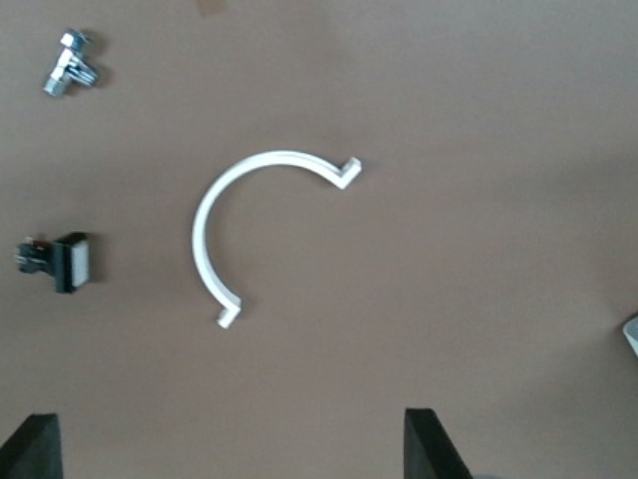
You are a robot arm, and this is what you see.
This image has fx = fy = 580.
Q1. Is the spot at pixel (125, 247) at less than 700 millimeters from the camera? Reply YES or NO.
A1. YES

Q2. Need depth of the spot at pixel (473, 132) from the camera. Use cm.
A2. 53.1 centimeters

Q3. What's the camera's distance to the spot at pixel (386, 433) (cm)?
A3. 61.9 centimeters

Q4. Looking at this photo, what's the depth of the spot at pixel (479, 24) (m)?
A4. 0.502 meters

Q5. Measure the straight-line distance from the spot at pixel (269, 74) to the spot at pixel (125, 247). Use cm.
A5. 20.9 centimeters

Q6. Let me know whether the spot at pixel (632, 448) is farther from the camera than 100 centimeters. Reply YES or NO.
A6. NO

